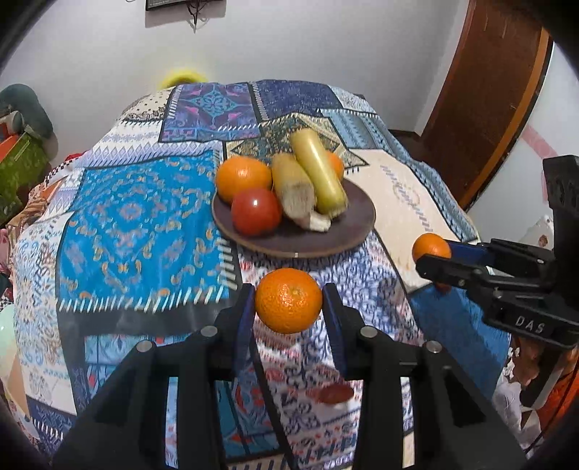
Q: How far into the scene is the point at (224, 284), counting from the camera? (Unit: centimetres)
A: Around 19.5 centimetres.
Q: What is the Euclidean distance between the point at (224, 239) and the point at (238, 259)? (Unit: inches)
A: Around 1.1 inches.
